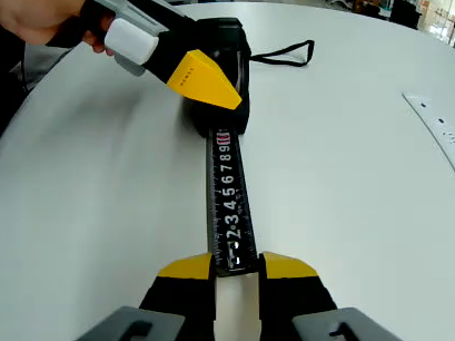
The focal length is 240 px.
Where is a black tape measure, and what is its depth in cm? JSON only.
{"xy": [231, 241], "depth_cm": 11.8}
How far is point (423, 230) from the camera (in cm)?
13.2
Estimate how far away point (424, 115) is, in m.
0.231
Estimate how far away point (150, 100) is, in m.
0.235
